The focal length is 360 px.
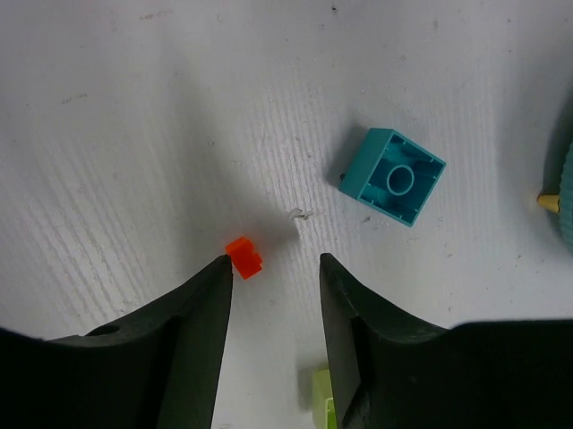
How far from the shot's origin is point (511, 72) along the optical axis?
0.171 meters

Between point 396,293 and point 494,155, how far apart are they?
0.290 ft

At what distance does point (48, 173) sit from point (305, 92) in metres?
0.104

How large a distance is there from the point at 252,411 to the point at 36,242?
131 millimetres

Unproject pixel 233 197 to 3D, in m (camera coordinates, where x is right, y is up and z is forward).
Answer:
(-0.024, 0.008, 0.151)

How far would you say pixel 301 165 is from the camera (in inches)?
6.12

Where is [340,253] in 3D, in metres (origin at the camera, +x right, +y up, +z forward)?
(0.026, -0.018, 0.173)

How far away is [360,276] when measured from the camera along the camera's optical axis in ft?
0.591

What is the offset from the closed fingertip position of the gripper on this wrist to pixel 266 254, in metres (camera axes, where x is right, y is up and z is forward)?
(-0.005, 0.002, 0.014)

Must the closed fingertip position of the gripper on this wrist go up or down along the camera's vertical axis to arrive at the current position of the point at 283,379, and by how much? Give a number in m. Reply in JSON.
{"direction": "down", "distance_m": 0.066}

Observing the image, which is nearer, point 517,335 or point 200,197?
point 517,335

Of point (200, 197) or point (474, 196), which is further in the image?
point (474, 196)

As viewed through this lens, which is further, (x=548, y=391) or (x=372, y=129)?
(x=372, y=129)

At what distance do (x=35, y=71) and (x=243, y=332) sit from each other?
0.134m

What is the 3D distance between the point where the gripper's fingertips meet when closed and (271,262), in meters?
0.016

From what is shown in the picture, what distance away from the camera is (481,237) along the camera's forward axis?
19.4 centimetres

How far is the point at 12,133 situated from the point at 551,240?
0.897ft

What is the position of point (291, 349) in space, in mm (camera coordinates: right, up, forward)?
(2, -68, 181)

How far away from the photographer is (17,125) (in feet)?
0.405

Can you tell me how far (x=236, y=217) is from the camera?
0.154m

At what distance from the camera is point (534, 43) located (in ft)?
0.556

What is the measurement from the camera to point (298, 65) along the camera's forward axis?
5.65 inches

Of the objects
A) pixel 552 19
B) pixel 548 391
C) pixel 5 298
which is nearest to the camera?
pixel 548 391

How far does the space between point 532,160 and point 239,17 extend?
166 mm

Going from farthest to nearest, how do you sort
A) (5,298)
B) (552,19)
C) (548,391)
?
(552,19)
(5,298)
(548,391)

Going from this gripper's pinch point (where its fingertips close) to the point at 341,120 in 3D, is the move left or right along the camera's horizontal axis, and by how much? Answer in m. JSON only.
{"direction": "right", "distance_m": 0.028}

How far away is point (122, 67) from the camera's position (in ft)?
0.417
